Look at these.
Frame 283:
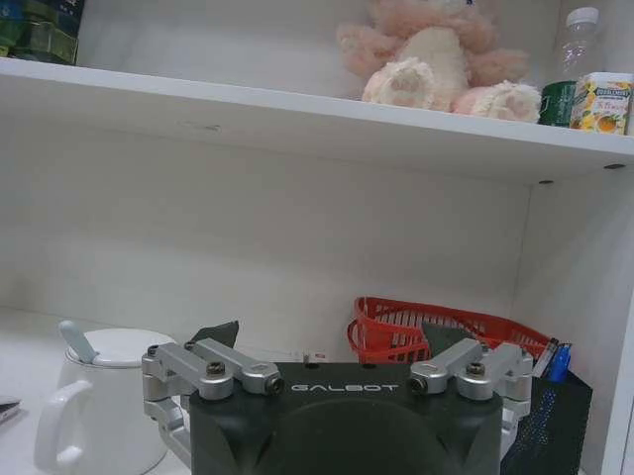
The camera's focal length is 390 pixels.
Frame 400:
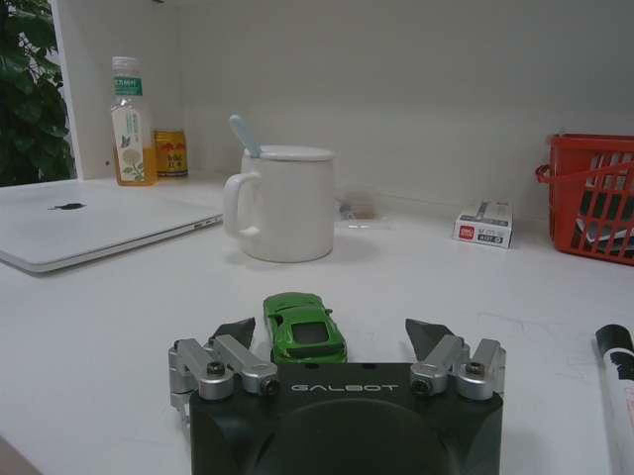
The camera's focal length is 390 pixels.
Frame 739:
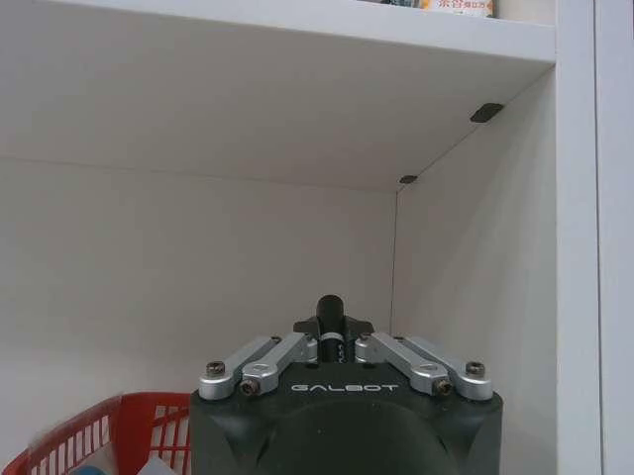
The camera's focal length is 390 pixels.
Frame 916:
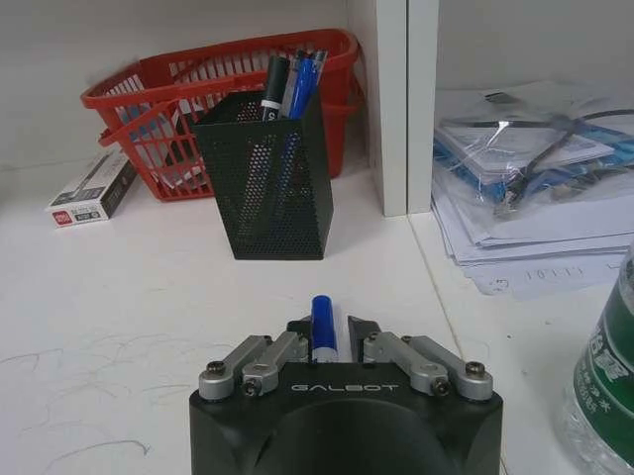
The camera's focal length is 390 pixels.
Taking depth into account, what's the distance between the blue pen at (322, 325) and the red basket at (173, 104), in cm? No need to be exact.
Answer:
22 centimeters
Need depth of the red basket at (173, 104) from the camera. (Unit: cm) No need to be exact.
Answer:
32 centimeters
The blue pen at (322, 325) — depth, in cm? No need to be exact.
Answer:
22 centimeters
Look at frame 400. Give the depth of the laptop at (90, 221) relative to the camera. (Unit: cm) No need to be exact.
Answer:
42 centimeters
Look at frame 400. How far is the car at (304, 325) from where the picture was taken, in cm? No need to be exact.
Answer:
21 centimeters
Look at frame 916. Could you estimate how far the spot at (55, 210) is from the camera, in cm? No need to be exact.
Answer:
38 centimeters
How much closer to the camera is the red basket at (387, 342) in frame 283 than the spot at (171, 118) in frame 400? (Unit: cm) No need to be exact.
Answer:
38 centimeters
